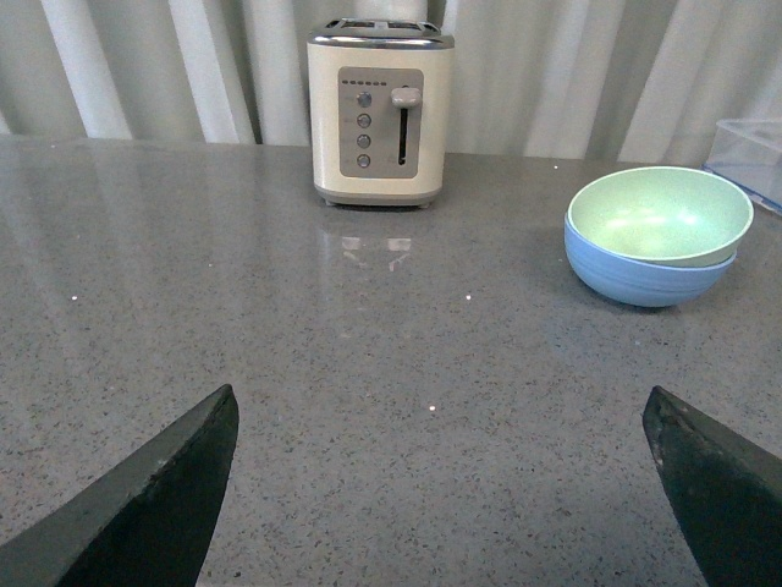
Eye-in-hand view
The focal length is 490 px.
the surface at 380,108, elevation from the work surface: 12.0 cm.
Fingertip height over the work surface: 14.6 cm.
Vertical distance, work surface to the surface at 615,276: 3.9 cm.
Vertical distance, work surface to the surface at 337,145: 8.2 cm.
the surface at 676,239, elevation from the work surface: 3.9 cm.
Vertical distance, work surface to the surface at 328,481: 0.0 cm.
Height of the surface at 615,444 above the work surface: 0.0 cm.
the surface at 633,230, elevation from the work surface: 3.8 cm.
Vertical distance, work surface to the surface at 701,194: 8.3 cm.
